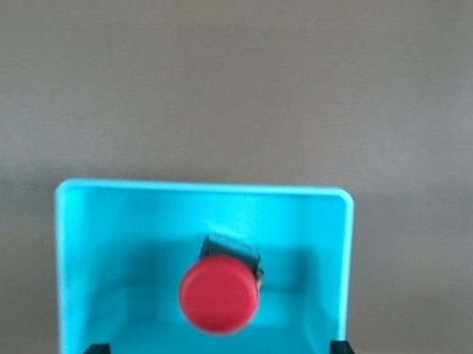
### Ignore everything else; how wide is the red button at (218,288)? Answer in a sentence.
A gripper closing on the red button at (218,288) needs an opening of about 3.8 cm.

